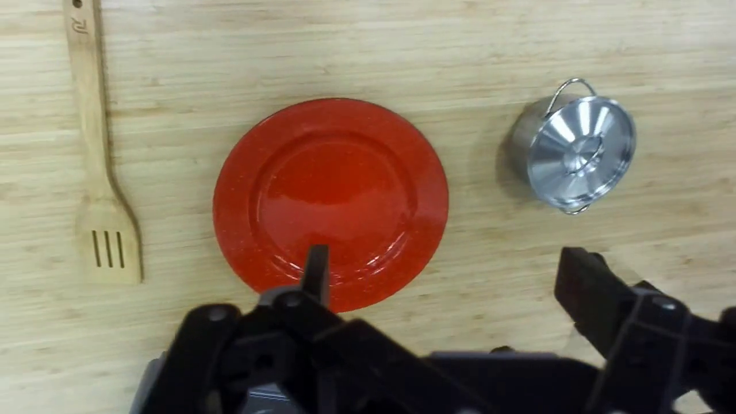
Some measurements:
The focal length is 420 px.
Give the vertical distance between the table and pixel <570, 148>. 2.1 inches
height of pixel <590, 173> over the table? 2.0 inches
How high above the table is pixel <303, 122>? 0.6 inches
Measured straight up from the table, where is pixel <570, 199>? 2.0 inches
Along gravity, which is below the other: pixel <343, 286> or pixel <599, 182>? pixel <343, 286>
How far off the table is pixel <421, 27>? 0.0 inches
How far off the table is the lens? 17.2 inches
